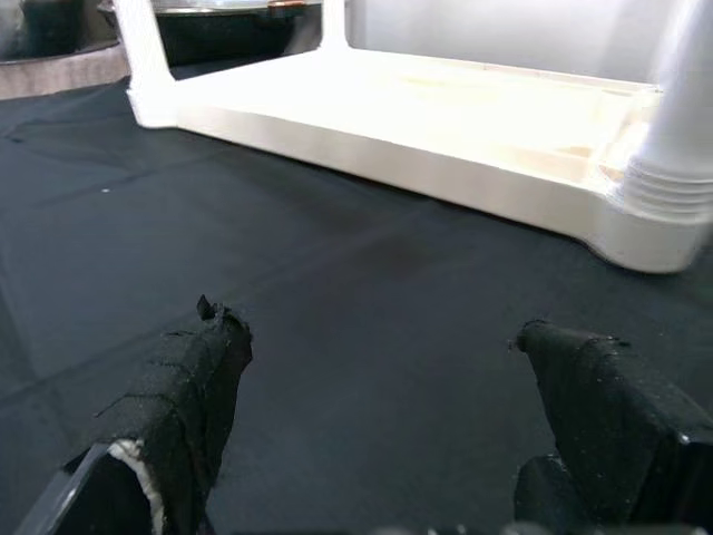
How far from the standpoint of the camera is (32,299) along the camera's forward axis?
0.229 metres

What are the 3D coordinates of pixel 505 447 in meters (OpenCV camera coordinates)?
(0.050, 0.063, 0.160)

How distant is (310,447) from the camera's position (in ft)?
0.523

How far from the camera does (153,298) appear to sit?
0.756ft

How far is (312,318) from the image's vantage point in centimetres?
21.7

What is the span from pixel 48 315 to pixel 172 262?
0.210 feet

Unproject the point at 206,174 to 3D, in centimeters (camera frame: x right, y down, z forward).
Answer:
(-12.2, -7.4, 35.7)

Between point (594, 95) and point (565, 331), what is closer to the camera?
point (565, 331)

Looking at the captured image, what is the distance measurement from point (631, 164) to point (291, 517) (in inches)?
9.24

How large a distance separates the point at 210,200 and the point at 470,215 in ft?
0.591

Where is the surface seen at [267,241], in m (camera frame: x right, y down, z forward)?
(-0.057, -0.016, 0.275)

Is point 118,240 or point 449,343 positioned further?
point 118,240

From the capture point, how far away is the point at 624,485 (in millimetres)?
70

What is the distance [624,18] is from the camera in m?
0.539

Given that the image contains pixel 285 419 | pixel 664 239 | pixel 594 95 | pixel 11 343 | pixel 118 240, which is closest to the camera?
pixel 285 419

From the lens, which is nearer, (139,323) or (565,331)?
(565,331)

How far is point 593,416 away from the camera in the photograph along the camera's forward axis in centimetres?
7.9

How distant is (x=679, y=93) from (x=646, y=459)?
217 mm

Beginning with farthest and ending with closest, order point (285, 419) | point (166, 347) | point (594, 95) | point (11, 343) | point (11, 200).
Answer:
point (594, 95) > point (11, 200) > point (11, 343) > point (285, 419) > point (166, 347)

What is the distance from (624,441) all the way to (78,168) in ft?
1.369

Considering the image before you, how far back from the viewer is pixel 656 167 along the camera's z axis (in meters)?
0.232

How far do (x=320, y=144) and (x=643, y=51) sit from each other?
437mm

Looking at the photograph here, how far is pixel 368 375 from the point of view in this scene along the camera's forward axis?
0.616 feet
